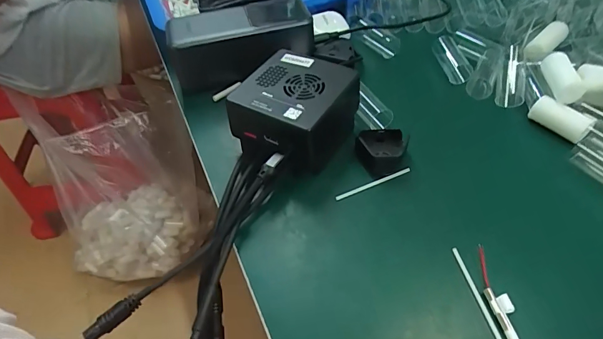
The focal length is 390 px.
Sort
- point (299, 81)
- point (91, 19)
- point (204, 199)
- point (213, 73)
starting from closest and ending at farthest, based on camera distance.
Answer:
point (299, 81) → point (213, 73) → point (91, 19) → point (204, 199)

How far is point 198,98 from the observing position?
36.2cm

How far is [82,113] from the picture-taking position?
86.1 centimetres

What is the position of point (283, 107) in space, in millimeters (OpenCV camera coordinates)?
(-12, -42, 268)

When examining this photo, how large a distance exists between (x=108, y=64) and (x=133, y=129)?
0.148 meters

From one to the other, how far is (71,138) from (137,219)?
24.6 centimetres

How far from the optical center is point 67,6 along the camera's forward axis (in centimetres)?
71.7

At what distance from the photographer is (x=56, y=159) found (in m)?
0.799

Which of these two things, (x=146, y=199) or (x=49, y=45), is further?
(x=146, y=199)

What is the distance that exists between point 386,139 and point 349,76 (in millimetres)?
57

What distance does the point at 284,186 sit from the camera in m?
0.290

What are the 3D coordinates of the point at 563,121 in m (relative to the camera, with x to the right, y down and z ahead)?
(0.198, -0.036, 0.296)

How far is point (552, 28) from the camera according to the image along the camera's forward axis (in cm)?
37.3

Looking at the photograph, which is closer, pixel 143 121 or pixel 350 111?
pixel 350 111

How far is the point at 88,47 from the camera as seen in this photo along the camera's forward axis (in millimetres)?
739

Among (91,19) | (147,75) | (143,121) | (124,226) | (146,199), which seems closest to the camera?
(91,19)

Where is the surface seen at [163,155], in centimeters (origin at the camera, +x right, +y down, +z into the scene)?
(-36.8, -3.8, 104.8)

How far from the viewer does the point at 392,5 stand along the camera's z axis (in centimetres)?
45.4

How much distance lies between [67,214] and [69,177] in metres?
0.154

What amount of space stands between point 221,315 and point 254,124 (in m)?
0.133

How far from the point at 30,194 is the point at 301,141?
1.029 m

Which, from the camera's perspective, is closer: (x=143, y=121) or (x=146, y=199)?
(x=143, y=121)

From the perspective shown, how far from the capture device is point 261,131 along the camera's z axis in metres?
0.283
